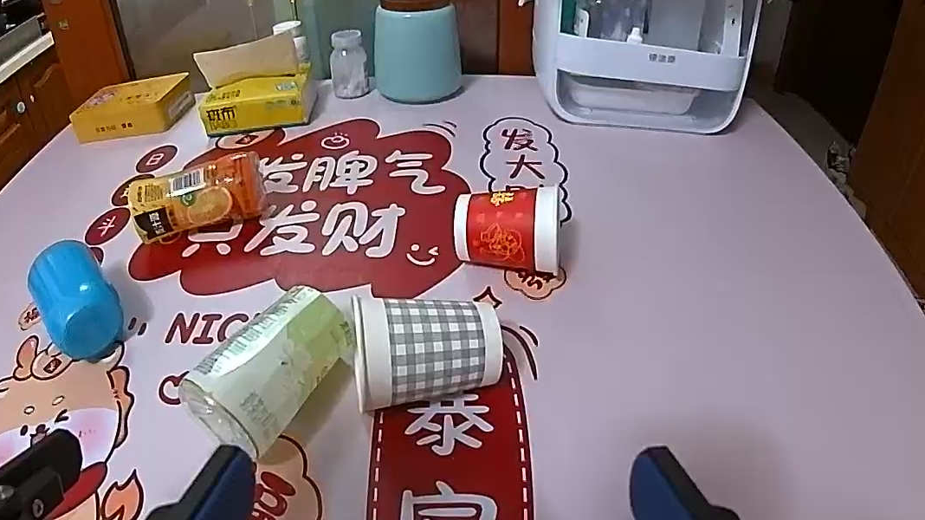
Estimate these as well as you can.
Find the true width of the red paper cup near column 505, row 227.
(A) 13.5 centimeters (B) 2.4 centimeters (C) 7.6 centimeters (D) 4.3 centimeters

(C) 7.6 centimeters

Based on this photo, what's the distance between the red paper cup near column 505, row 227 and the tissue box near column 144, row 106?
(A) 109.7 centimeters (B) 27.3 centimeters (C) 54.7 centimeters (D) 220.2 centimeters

(C) 54.7 centimeters

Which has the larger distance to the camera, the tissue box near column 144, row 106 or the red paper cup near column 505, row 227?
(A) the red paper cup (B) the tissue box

(B) the tissue box

